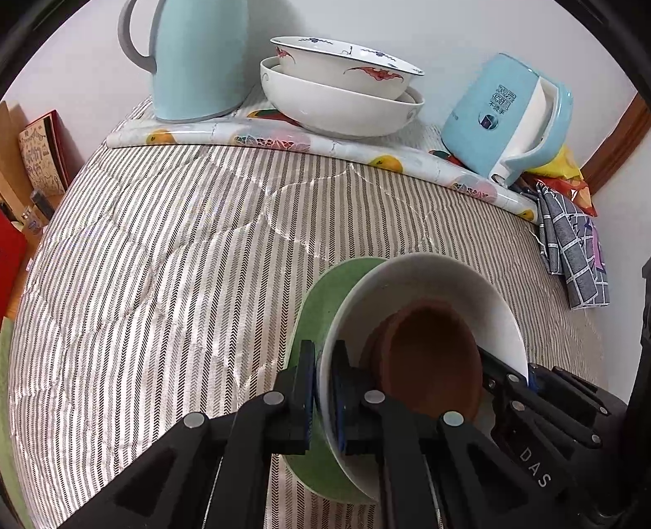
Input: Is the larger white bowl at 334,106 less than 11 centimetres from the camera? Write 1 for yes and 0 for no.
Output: 0
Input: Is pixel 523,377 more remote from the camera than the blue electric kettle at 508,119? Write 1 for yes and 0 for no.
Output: 0
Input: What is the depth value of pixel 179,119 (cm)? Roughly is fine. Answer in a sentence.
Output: Pixel 179,119 lies at roughly 23 centimetres from the camera.
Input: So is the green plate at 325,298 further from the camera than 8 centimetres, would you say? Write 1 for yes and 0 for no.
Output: 1
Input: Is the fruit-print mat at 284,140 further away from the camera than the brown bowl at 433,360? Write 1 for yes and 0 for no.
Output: 1
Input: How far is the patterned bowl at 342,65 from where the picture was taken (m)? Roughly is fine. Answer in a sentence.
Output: The distance from the camera to the patterned bowl at 342,65 is 0.18 metres.
